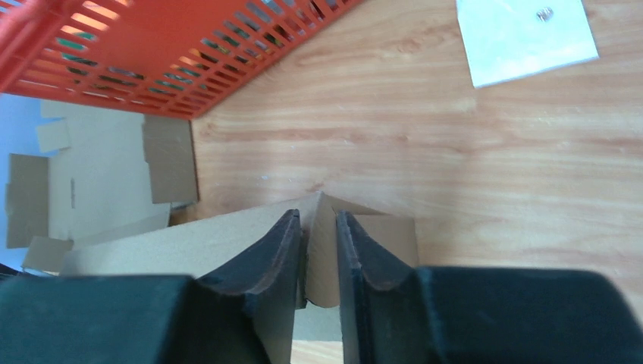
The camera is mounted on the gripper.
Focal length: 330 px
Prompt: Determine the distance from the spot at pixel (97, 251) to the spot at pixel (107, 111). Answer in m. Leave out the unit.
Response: 0.418

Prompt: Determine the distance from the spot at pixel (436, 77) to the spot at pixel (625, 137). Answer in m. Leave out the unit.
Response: 0.159

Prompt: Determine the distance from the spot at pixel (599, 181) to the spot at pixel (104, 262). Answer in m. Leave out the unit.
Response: 0.397

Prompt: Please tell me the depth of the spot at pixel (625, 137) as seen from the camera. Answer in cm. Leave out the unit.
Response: 25.5

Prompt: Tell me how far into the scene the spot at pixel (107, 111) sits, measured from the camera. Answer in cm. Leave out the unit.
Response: 57.9

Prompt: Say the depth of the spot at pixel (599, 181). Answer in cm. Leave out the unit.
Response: 25.9

